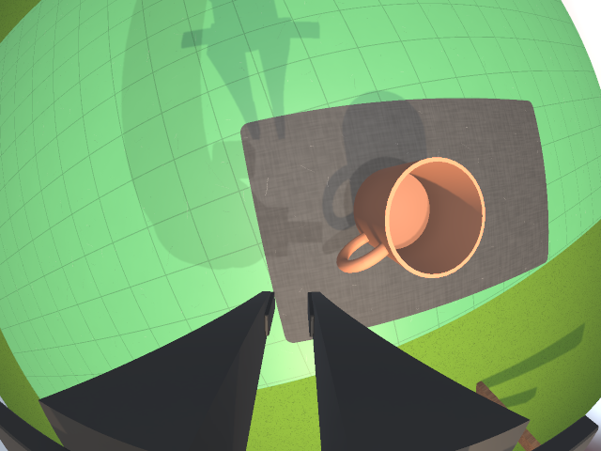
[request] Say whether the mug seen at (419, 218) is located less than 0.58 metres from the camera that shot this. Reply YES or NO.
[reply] YES.
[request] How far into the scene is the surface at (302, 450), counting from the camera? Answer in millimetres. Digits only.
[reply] 1345
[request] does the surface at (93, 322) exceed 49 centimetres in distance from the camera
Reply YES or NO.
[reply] NO.
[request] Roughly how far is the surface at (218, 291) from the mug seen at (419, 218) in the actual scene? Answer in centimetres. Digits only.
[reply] 22.6
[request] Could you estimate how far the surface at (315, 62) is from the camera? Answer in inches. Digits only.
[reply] 9.6
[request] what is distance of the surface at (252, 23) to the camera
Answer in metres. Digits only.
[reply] 0.235
